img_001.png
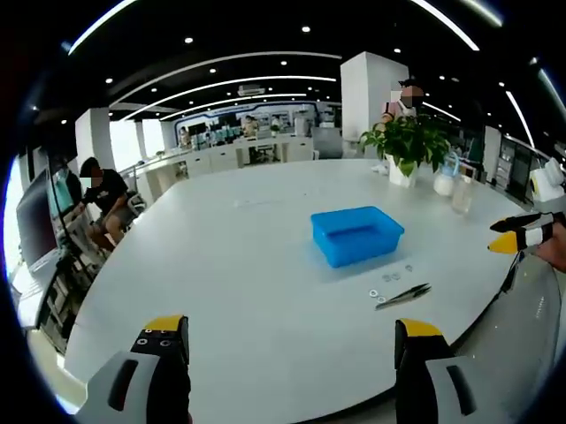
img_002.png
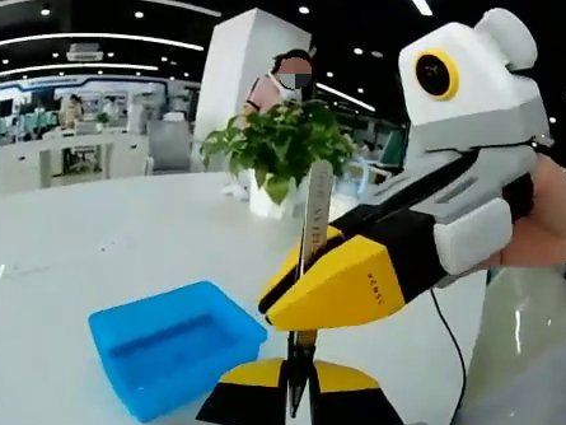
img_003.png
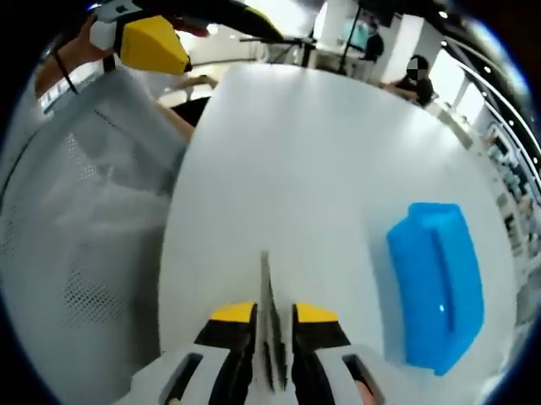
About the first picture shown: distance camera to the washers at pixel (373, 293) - 272 millimeters
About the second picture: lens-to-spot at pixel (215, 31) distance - 2909 millimeters
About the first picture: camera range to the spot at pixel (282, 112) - 4864 millimeters
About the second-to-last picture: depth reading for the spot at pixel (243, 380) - 82 millimeters
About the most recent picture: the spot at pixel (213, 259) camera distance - 141 millimeters
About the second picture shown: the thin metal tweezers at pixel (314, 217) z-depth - 104 millimeters
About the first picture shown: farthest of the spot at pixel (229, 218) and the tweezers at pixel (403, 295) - the spot at pixel (229, 218)
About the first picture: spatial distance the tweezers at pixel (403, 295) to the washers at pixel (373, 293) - 55 millimeters
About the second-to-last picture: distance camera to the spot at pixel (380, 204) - 122 millimeters
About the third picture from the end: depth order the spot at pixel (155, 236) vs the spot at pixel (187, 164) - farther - the spot at pixel (187, 164)
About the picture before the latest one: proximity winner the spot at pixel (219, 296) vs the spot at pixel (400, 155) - the spot at pixel (219, 296)
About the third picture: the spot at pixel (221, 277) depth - 135 millimeters
